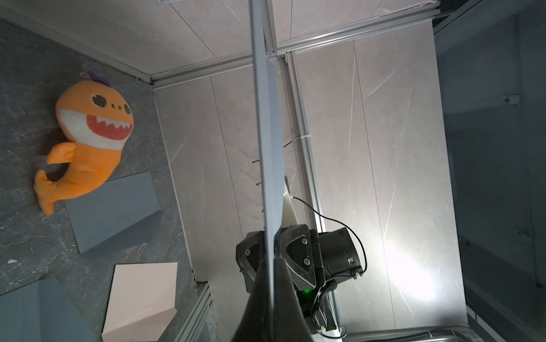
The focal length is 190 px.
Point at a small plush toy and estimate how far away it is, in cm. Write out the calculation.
Pixel: (91, 109)
Opposite edges: (61, 199), (108, 82)
Size in the image = √((108 − 61)² + (199 − 82)²) = 126 px
Physical size ≈ 21.6 cm
Distance = focal length × physical size / size in the image = 190 × 21.6 / 126 = 32.6 cm
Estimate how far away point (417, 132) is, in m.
0.638
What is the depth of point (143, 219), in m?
0.502
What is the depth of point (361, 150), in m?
0.663
